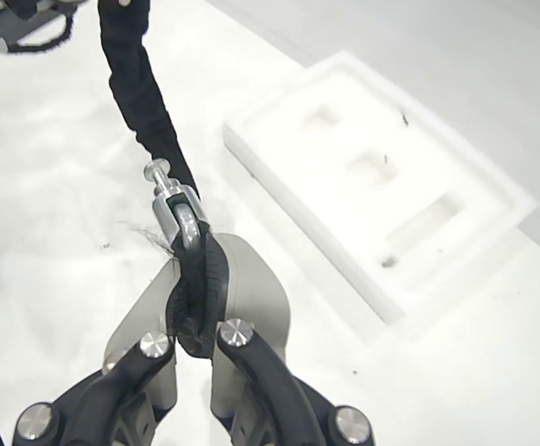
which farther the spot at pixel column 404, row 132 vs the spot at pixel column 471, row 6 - the spot at pixel column 471, row 6
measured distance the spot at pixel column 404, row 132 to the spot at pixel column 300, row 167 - 13.2 centimetres
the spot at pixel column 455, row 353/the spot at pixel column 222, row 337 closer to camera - the spot at pixel column 222, row 337
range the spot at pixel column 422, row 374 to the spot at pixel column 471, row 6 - 187.4 centimetres
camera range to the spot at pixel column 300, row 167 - 39.4 centimetres
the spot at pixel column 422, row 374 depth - 33.1 centimetres
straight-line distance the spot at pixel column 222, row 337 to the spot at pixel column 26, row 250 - 40.2 centimetres
